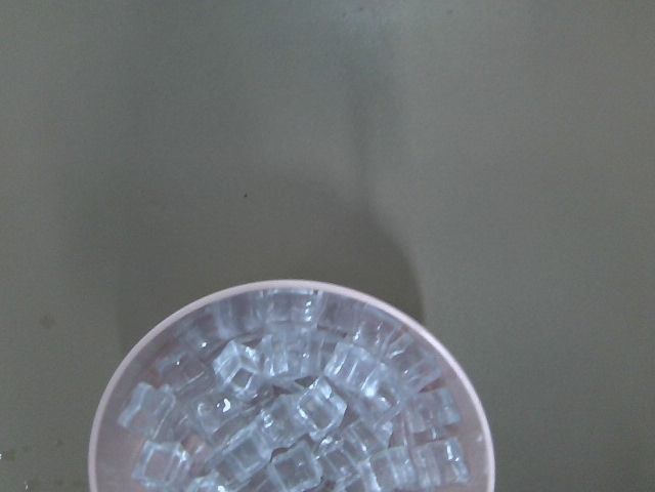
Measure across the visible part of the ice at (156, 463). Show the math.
True size ≈ 2.8 cm
Edges: (139, 459), (188, 471)
Size in the image = √((188 − 139)² + (471 − 459)²) = 50 px
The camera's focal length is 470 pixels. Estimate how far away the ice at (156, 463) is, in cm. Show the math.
Distance = focal length × true size / size in the image = 470 × 2.8 / 50 = 26.3 cm
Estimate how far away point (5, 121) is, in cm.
30.4
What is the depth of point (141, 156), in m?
0.307
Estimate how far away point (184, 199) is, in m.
0.311
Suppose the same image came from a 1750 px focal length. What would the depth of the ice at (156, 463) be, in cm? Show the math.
Distance = focal length × true size / size in the image = 1750 × 2.8 / 50 = 98.0 cm
